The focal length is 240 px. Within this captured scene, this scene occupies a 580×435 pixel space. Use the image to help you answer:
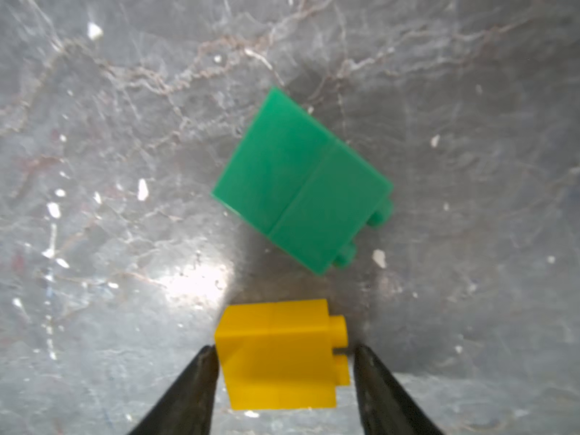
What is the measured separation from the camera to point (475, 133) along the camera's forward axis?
0.236 feet

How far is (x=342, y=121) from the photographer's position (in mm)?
74

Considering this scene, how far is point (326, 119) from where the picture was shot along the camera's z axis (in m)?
0.074

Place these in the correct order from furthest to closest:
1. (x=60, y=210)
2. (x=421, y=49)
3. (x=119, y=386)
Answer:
(x=119, y=386) > (x=60, y=210) > (x=421, y=49)

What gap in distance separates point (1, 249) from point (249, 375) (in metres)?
0.108

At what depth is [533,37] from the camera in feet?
0.212

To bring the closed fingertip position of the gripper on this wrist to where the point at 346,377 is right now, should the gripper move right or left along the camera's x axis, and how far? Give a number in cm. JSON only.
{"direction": "right", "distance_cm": 2.0}

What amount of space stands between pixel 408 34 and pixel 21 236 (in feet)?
0.489

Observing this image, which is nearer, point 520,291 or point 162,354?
point 520,291

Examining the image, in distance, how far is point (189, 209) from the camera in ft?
0.279

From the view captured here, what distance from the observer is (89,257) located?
0.307 feet

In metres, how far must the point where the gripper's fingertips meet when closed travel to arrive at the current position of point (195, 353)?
0.041

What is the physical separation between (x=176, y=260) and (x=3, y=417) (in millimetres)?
137

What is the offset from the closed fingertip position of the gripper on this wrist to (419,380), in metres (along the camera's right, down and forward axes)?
(0.052, 0.010, 0.003)

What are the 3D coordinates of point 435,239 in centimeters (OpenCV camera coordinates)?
(4.8, 0.7, 8.1)

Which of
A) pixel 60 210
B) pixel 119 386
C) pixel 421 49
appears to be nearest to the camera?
pixel 421 49

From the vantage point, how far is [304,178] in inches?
2.54

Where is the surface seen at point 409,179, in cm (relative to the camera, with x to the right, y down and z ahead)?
(3.7, -1.1, 7.7)

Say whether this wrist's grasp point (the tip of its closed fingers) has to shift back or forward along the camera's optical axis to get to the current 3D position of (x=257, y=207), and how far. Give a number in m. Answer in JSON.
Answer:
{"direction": "back", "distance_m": 0.028}

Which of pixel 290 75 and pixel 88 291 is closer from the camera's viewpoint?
pixel 290 75

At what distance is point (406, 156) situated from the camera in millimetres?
75

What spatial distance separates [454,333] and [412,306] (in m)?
0.019

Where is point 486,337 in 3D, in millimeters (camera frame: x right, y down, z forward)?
(72, 41, 90)

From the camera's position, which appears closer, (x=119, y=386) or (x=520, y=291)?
(x=520, y=291)

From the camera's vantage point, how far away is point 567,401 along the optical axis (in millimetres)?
95

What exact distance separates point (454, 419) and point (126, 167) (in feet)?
0.514

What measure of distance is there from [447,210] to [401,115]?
1.26 inches
